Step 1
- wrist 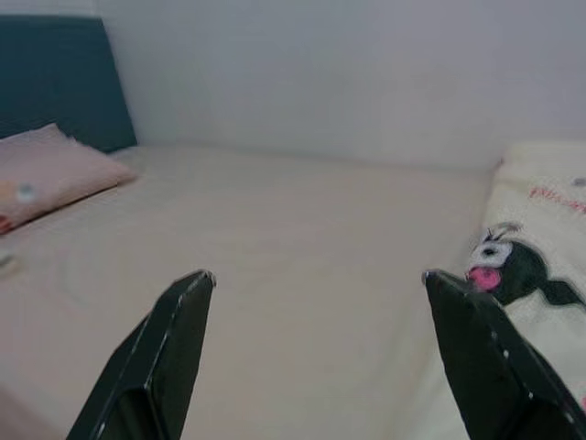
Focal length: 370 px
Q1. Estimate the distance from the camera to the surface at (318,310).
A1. About 53.9 cm.

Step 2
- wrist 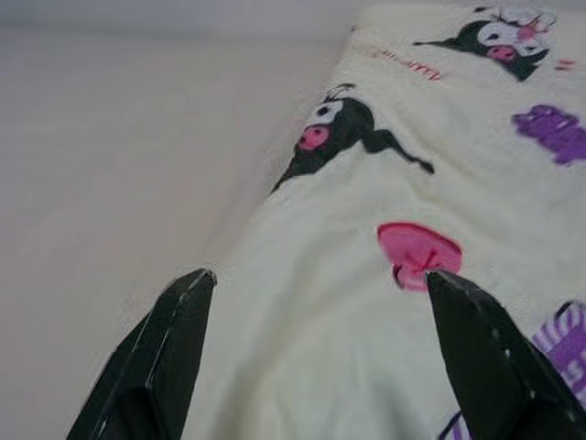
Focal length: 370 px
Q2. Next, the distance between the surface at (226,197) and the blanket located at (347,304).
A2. About 23.6 cm.

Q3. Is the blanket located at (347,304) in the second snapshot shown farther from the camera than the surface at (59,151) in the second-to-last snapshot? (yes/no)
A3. No.

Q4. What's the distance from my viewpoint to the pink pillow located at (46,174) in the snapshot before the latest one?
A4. About 94.0 cm.

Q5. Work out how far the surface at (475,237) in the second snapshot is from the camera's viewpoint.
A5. About 31.7 cm.

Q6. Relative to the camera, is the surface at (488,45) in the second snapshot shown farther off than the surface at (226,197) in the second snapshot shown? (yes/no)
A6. Yes.

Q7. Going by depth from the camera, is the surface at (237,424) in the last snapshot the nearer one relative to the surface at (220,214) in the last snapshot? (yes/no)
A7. Yes.

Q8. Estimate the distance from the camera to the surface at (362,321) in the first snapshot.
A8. About 50.9 cm.

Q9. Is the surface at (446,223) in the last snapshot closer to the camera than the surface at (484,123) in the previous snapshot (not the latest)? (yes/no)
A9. Yes.

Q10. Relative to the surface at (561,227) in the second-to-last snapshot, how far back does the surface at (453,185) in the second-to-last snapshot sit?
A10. About 31.3 cm.

